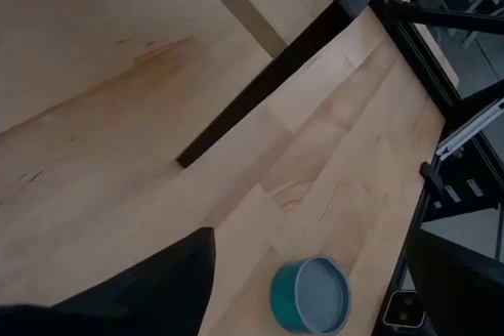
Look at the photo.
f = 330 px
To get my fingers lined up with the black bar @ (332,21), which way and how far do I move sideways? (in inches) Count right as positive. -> 0.3
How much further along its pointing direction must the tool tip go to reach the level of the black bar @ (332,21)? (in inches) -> 2.0
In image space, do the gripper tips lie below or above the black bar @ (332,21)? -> below
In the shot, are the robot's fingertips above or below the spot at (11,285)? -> above
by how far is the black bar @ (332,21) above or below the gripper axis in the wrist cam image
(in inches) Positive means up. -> 2.9
